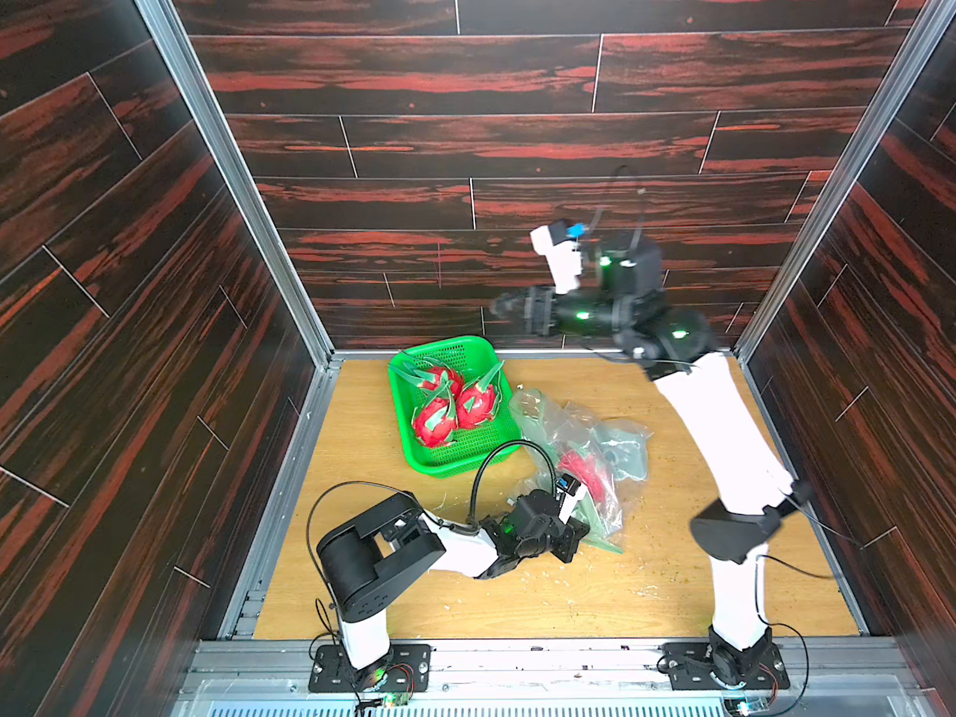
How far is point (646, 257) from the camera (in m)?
0.463
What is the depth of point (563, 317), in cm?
60.3
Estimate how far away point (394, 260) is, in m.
1.021
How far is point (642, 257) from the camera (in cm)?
46.1
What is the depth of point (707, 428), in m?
0.494
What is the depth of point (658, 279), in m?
0.487
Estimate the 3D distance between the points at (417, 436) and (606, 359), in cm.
53.3
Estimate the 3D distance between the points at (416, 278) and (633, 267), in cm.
71.4
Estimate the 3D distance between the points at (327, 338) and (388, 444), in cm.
40.4
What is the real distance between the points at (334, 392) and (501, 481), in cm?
51.8
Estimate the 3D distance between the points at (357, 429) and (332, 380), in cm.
21.2
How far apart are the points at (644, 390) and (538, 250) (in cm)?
67.7
